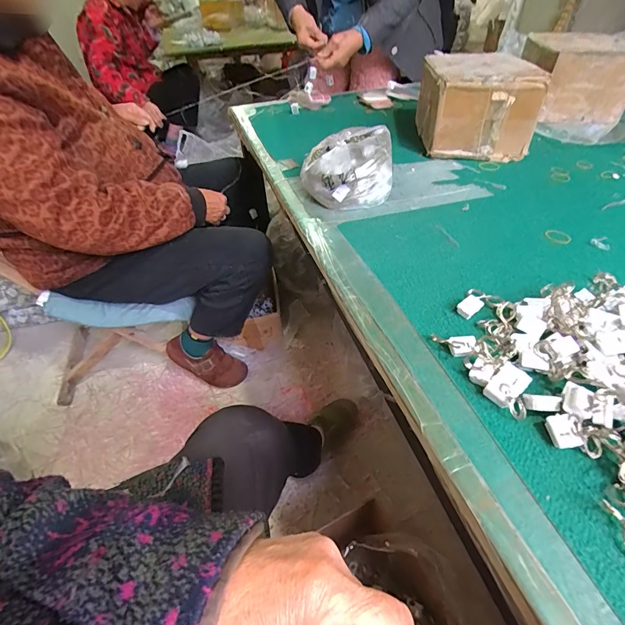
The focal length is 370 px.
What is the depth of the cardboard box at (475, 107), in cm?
79.3
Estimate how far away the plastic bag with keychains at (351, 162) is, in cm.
65.2
